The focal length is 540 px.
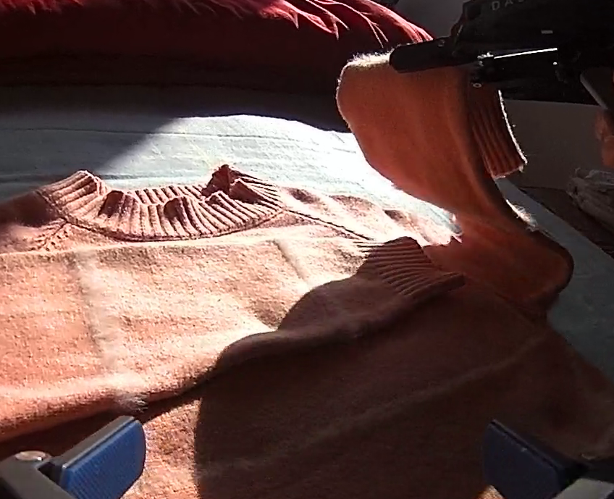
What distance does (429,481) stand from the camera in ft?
0.789

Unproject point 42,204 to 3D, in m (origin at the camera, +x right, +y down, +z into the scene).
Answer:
(-0.179, -0.033, 0.335)

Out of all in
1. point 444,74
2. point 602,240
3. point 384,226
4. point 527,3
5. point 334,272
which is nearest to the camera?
point 527,3

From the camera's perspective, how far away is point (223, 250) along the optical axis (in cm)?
34.9

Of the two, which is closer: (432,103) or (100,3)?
(432,103)

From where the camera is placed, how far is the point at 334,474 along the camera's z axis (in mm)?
228

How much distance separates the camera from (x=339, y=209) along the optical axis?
480 mm

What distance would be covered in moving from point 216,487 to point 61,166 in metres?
0.325

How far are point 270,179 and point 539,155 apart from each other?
5.122 ft

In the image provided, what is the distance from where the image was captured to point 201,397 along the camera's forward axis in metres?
0.233

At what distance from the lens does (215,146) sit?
1.785ft

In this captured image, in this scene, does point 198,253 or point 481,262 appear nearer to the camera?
point 198,253

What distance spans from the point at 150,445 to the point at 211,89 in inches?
23.89

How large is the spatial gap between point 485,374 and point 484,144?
150 mm

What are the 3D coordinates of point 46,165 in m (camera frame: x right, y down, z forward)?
(-0.218, -0.074, 0.414)

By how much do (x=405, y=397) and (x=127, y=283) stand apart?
0.167m

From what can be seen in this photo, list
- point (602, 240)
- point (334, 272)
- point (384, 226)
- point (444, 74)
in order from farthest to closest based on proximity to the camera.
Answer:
point (602, 240)
point (384, 226)
point (334, 272)
point (444, 74)

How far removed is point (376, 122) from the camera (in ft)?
1.188

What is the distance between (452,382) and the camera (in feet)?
1.009

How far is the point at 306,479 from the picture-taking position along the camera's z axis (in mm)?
220

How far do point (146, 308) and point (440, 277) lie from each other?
0.712 feet

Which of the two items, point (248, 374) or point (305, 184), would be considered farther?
point (305, 184)

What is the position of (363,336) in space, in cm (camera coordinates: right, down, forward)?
(3.4, 5.2, 32.0)
